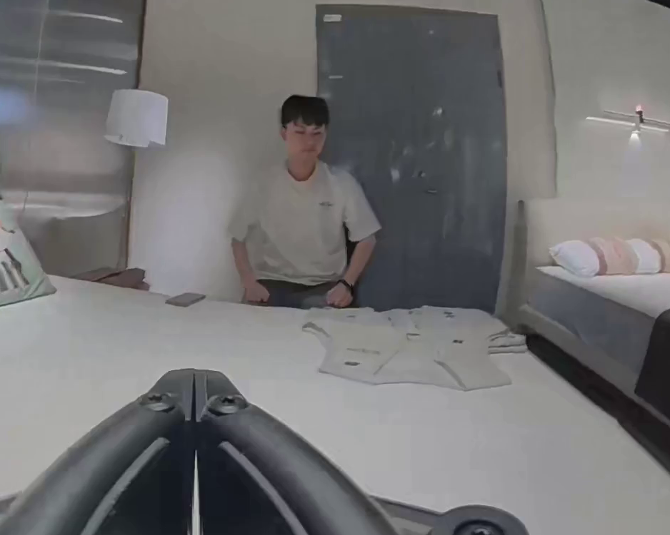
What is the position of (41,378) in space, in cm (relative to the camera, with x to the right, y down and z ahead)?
(-50.8, 22.8, 59.0)

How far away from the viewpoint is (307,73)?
265.4 centimetres

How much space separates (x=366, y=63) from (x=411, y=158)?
74.8 centimetres

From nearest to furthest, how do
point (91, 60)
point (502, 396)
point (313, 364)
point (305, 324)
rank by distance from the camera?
point (502, 396)
point (313, 364)
point (305, 324)
point (91, 60)

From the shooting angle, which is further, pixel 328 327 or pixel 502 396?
pixel 328 327

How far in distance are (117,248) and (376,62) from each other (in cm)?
229.5

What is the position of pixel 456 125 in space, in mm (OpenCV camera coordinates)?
(911, -956, 2770)

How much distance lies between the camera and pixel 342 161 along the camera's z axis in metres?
2.762

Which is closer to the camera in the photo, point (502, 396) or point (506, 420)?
point (506, 420)

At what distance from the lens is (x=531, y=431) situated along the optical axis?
644 millimetres

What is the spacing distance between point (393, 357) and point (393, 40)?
98.16 inches

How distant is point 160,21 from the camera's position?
2.520m

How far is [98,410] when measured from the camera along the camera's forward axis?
21.57 inches

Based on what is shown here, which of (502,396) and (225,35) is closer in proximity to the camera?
(502,396)

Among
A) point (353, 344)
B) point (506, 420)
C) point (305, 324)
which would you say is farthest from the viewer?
point (305, 324)

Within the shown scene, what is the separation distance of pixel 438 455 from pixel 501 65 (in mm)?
2966

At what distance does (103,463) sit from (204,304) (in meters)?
1.233

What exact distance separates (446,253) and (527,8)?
2.042 metres

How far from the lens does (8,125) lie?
1333 mm

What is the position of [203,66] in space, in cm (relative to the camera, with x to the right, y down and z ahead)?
(-90.2, -146.8, 259.7)

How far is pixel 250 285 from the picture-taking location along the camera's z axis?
1590mm

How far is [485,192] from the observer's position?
2.854 meters

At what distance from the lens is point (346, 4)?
2.587 m
